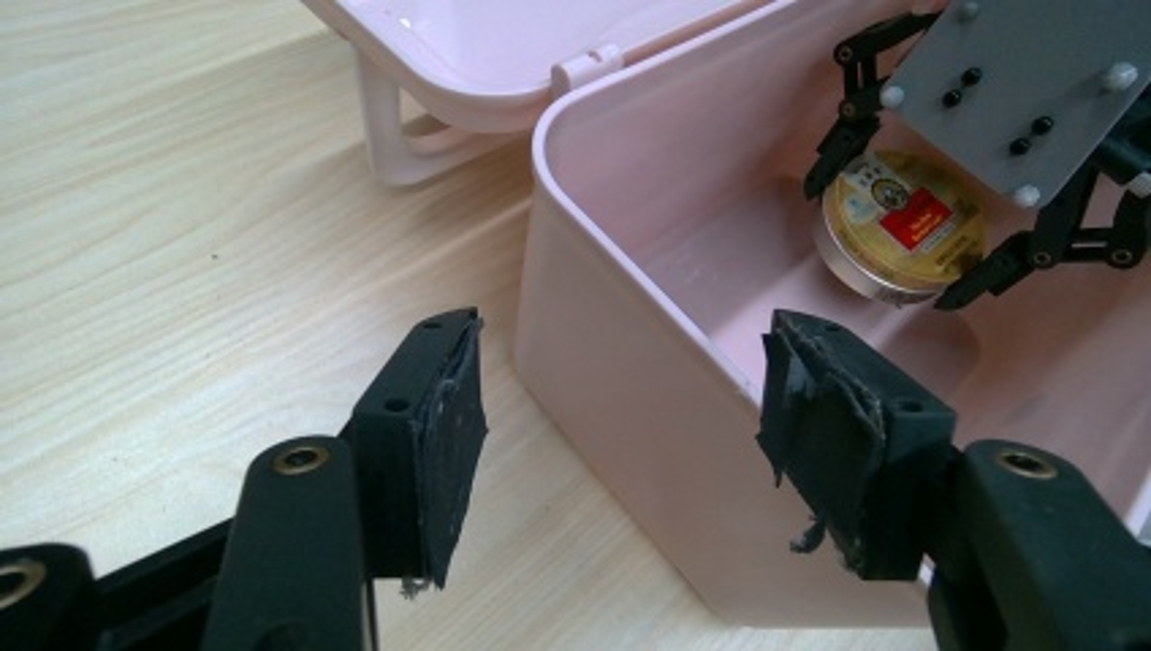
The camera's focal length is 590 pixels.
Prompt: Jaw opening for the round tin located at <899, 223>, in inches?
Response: Maybe 2.5 inches.

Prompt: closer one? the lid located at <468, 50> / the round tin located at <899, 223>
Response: The lid is the nearer one.

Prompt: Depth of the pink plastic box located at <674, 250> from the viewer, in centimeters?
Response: That's 29.4 centimeters.

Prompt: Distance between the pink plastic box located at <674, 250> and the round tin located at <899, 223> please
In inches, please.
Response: It comes to 3.9 inches.

